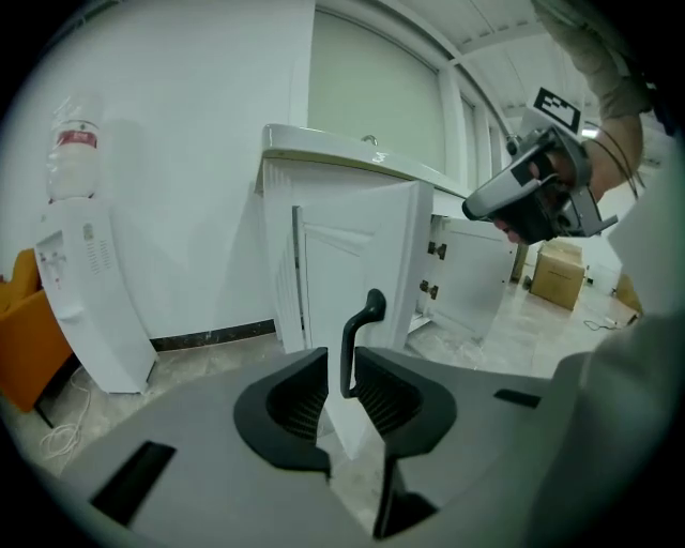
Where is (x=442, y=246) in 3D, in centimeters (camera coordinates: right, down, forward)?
(40.3, -10.3, 58.4)

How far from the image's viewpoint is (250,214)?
65.6 centimetres

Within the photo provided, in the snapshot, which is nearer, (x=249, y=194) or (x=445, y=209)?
(x=445, y=209)

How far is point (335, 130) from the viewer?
81.7 cm

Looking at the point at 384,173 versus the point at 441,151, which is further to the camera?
the point at 441,151

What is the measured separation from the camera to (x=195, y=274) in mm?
603

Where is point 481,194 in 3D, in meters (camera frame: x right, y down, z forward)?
(0.143, -0.080, 0.126)

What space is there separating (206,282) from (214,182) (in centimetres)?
45.7

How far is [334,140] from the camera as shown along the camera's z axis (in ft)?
0.841

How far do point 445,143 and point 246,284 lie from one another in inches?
89.17

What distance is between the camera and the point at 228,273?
68.2cm

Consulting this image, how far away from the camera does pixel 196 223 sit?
0.550 metres

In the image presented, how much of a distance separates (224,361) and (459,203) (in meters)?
1.317

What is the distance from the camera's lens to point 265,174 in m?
0.253

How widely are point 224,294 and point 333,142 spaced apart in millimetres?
804

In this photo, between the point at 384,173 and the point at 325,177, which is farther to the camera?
the point at 384,173

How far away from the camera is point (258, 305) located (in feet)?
2.628

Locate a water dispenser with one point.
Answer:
[90, 289]
